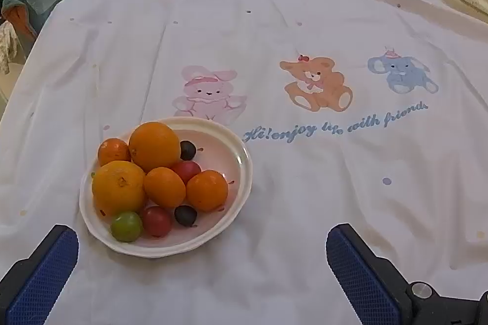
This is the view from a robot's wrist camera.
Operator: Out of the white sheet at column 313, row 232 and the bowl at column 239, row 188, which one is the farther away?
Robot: bowl
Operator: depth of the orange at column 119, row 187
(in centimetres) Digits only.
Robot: 29.8
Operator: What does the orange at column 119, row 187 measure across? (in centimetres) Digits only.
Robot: 5.5
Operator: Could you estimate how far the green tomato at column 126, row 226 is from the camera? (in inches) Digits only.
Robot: 11.2
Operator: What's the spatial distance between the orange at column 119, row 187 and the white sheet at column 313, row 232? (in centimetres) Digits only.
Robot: 19.7
